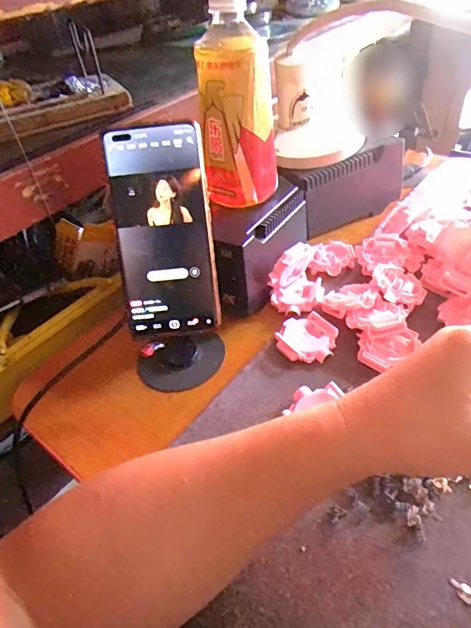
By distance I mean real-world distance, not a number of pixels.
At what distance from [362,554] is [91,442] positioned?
8.74 inches

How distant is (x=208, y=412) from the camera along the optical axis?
37.3cm

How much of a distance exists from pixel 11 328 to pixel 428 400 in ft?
1.40

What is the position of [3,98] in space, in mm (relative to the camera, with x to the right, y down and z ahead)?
(-223, -207, 433)

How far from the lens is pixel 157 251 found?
36.0 cm

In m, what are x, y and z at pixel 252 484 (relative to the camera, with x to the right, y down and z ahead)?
(0.009, 0.090, 0.239)

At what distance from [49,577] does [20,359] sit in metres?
0.26

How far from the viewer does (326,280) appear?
1.596 feet

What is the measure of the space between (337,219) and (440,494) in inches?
14.22

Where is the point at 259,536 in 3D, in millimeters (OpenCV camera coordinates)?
(13, 122, 248)

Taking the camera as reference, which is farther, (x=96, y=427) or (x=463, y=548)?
(x=96, y=427)

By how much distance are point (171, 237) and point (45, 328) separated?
0.20 meters

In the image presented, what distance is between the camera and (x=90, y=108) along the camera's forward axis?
0.41 metres

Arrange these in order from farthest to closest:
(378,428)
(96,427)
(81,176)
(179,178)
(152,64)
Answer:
1. (152,64)
2. (81,176)
3. (96,427)
4. (179,178)
5. (378,428)

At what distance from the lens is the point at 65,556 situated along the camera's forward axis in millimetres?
241

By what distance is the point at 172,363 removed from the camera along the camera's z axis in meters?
0.42

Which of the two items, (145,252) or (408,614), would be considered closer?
(408,614)

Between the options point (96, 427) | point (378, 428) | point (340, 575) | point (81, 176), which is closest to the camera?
point (378, 428)

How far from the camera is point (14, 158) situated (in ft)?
1.23

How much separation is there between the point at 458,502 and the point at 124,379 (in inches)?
11.26

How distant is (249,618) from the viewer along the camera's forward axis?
10.28 inches

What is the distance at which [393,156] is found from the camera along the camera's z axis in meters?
0.53

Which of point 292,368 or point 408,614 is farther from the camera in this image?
point 292,368
